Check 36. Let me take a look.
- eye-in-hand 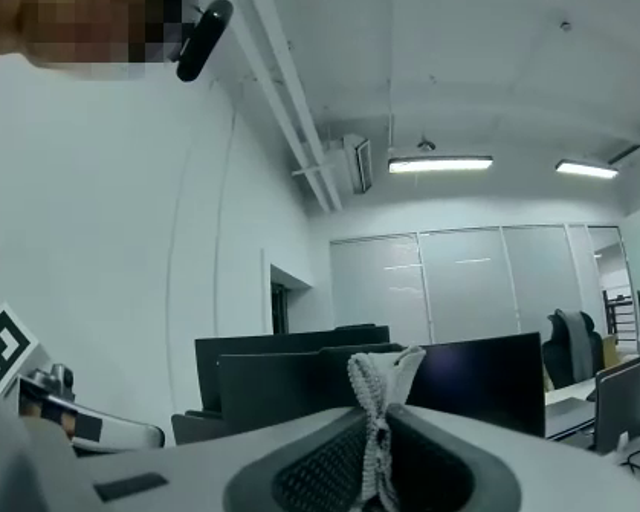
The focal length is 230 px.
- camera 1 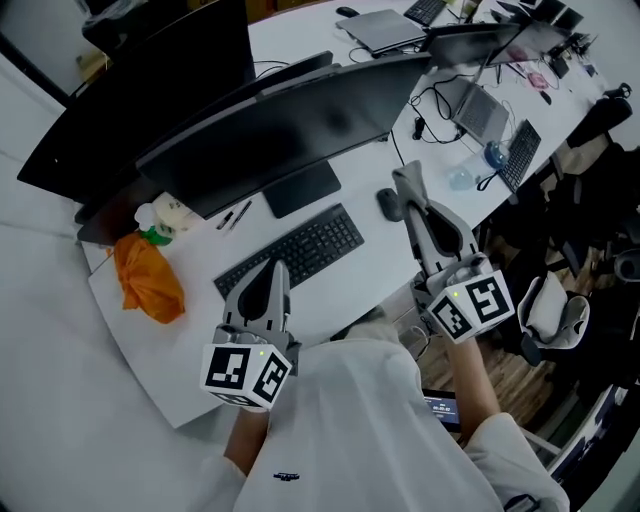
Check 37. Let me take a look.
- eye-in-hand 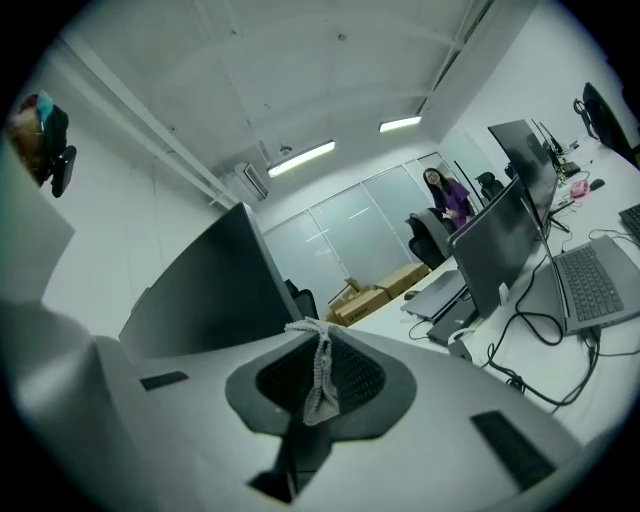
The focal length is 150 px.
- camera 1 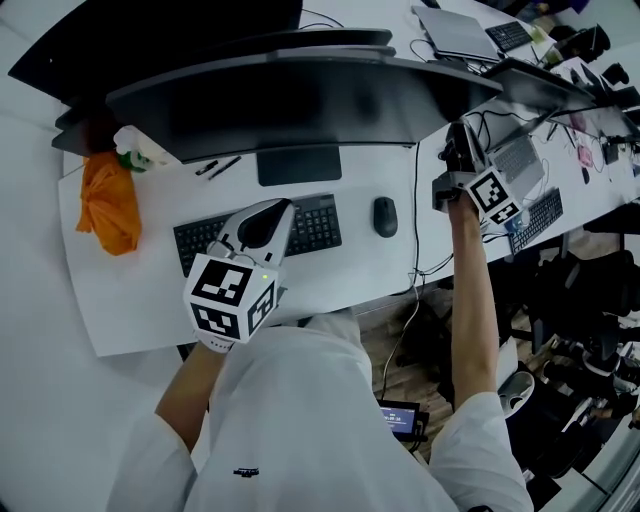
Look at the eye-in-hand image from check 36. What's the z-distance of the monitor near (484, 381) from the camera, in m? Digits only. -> 0.23
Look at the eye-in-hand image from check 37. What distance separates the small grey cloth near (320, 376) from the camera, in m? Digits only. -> 0.09
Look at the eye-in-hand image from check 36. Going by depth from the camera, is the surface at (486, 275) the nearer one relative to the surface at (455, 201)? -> Yes
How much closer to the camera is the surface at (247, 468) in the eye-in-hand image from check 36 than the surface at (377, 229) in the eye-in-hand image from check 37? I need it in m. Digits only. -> 2.72
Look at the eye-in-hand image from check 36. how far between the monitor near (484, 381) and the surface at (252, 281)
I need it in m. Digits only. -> 1.61
